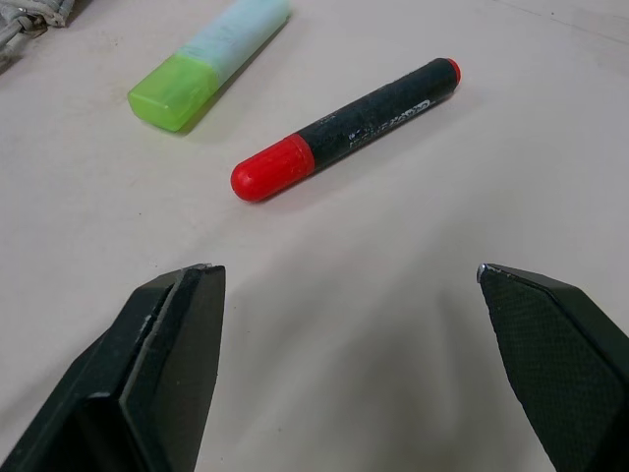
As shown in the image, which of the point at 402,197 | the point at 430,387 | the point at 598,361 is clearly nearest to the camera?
the point at 598,361

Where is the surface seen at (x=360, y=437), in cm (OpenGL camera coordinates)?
(1.5, -5.8, -11.1)

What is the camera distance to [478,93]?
18.6cm

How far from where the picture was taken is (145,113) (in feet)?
0.526

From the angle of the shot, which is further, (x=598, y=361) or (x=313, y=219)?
(x=313, y=219)

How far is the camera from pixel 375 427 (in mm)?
112

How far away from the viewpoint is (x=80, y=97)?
0.571ft

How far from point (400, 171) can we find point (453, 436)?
98mm

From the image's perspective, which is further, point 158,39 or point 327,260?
point 158,39

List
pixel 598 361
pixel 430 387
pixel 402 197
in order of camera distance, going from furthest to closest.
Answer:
pixel 402 197 > pixel 430 387 > pixel 598 361

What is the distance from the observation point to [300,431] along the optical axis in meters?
0.111

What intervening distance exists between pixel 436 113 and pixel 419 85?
0.020 m

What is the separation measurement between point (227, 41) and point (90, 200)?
3.73 inches

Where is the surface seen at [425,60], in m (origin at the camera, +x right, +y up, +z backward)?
(0.059, 0.089, -0.197)

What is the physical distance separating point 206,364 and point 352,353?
5.6 centimetres

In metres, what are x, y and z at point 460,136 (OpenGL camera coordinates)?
(0.067, 0.044, -0.171)

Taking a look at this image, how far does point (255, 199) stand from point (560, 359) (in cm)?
10.6

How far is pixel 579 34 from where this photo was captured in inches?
8.82

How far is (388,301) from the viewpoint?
131mm

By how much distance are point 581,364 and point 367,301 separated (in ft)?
0.235

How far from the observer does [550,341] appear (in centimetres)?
7.3

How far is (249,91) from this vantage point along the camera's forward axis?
17.8 cm
